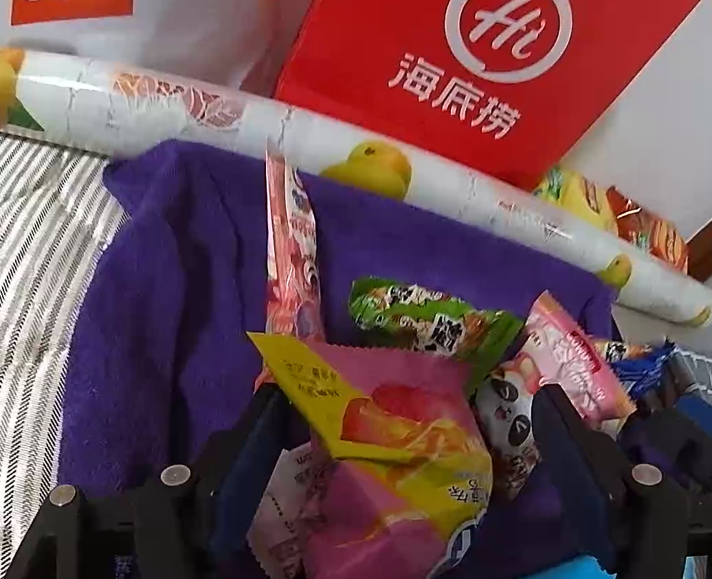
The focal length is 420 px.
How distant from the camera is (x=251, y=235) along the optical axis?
0.707ft

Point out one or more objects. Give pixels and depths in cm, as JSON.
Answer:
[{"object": "purple towel", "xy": [171, 326], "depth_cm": 15.5}, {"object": "green packet", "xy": [432, 319], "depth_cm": 18.2}, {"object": "long pink stick packet", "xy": [291, 243], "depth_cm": 18.7}]

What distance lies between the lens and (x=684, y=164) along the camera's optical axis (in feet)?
1.417

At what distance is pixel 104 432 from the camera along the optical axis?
109 mm

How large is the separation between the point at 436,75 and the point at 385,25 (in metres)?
0.050

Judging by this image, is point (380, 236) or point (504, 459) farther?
point (380, 236)

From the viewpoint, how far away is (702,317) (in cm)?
42.0

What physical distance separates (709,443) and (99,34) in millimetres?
345

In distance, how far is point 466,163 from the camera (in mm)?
301

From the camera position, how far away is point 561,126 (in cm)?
27.4

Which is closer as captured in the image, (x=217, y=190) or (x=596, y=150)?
(x=217, y=190)

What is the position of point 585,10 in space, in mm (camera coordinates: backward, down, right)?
(-197, -180, 140)

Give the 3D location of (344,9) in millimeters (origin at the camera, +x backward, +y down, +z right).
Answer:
(-211, -165, -12)

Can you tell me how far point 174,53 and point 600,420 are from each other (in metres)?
0.312

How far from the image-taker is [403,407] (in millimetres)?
128

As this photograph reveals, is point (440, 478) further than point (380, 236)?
No

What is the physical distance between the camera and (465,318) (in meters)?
0.179

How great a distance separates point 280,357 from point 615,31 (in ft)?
0.939
